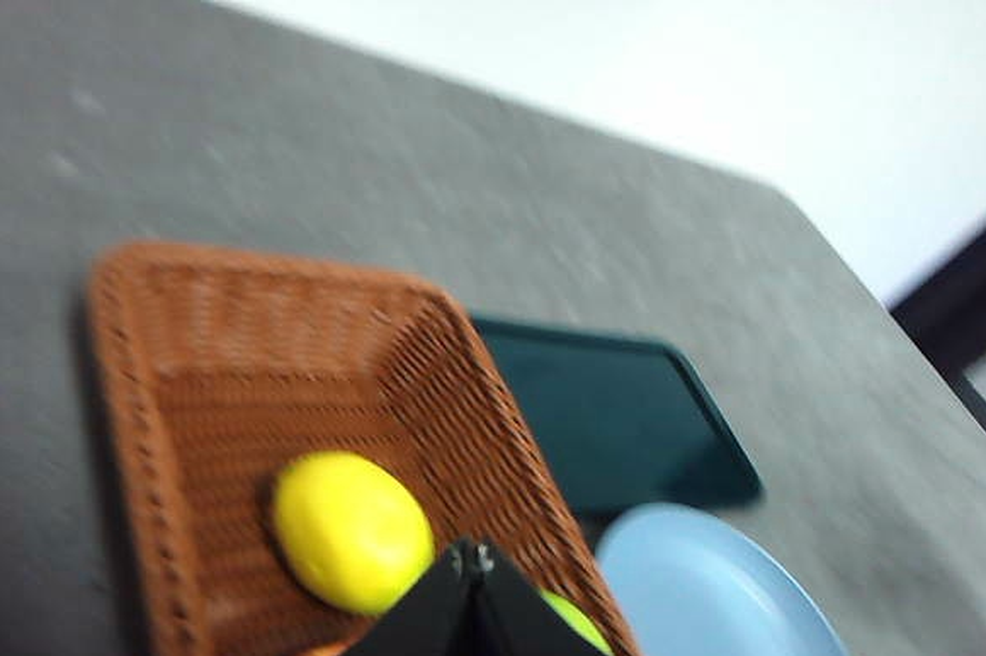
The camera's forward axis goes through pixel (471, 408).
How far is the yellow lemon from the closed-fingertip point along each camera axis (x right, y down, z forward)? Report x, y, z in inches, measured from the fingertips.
(-1.9, 0.8, 7.2)
